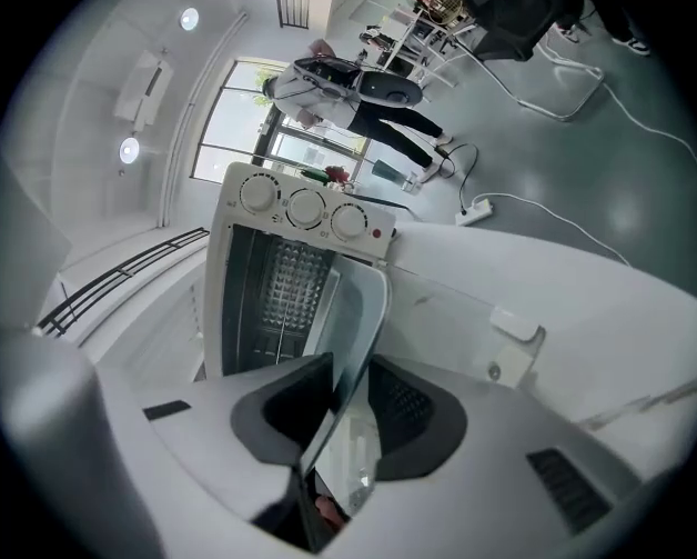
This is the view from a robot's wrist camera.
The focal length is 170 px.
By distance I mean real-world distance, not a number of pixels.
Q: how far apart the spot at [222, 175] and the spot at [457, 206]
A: They're about 496.1 centimetres apart.
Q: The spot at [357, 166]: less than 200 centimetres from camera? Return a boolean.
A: false
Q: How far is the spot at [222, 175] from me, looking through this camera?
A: It's about 320.6 centimetres away.
